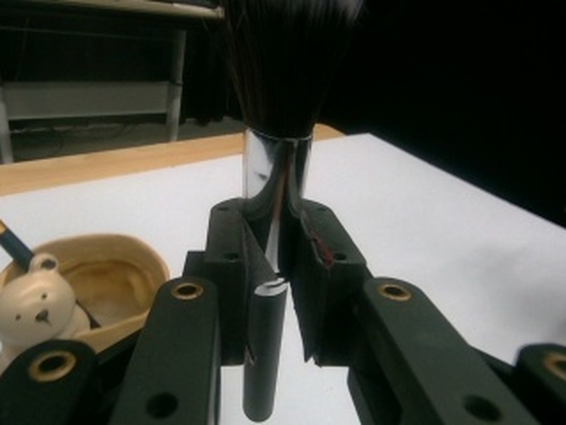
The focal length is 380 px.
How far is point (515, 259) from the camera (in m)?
0.402
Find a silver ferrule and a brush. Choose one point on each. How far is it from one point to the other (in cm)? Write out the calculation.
Silver ferrule: at (275, 156), depth ~ 8.3 cm
Brush: at (289, 36), depth ~ 6.7 cm
Difference in the image plane ~ 1.9 cm
Depth difference = 8.3 - 6.7 = 1.6 cm
Total distance = sqrt(difference in the image plane**2 + depth difference**2) = sqrt(1.9**2 + 1.6**2) = 2.5 cm
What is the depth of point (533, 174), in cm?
82.1
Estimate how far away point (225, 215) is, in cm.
9.6
